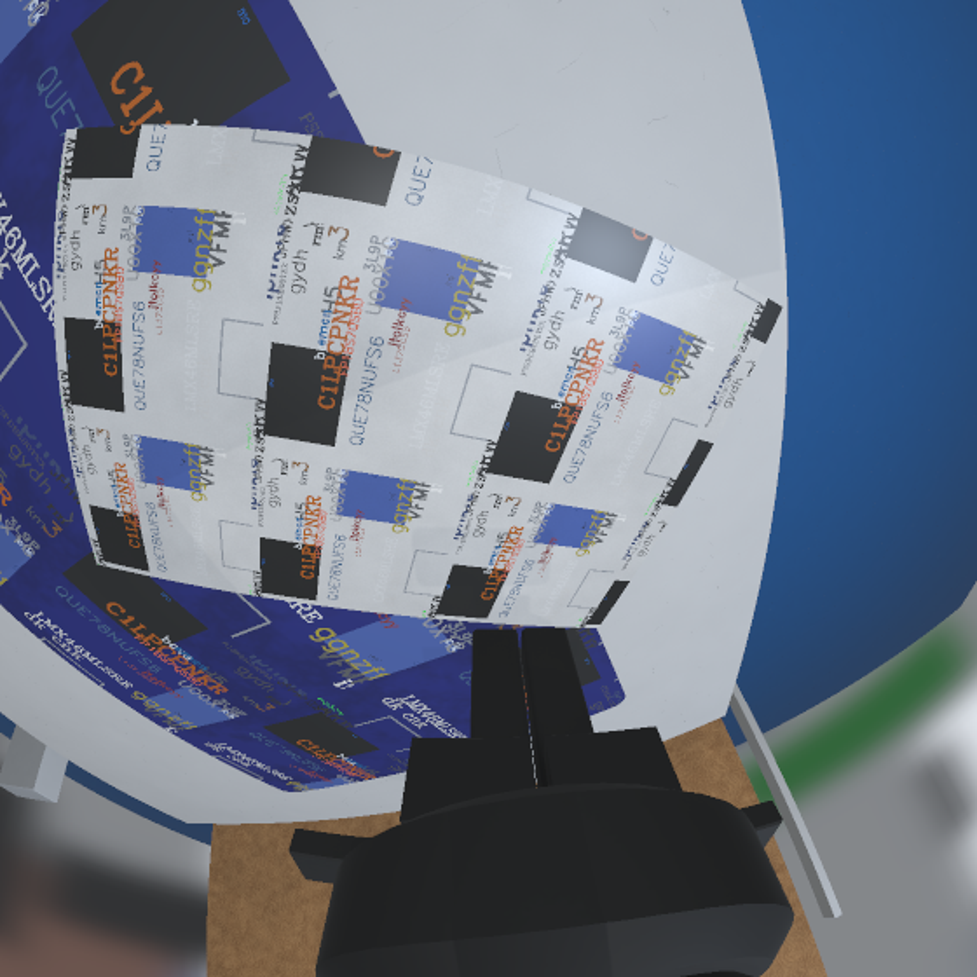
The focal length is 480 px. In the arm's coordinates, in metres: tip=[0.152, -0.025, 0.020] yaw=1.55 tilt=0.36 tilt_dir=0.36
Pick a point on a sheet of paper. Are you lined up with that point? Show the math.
Sheet of paper: at (377, 375)
Going straight down, the gripper lands at: (477, 474)
Error right in the picture ≈ -0.036 m
Error up in the picture ≈ 0.048 m
Picture right, in the arm's axes = (cos(yaw), sin(yaw)) = (cos(1.55), sin(1.55)) = (0.021, 1.000)
Picture up, in the arm's axes = (-sin(yaw), cos(yaw)) = (-1.000, 0.021)
Move = error right × picture right + error up × picture up = -0.036 × (0.021, 1.000) + 0.048 × (-1.000, 0.021) = (-0.049, -0.035) m
New position = tip + move = (0.152, -0.025) + (-0.049, -0.035) = (0.103, -0.060) m
Distance to move = √((-0.049)² + (-0.035)²) = 0.060 m
Lined up (within 0.02 m)? 0.060 ≥ 0.02, so no
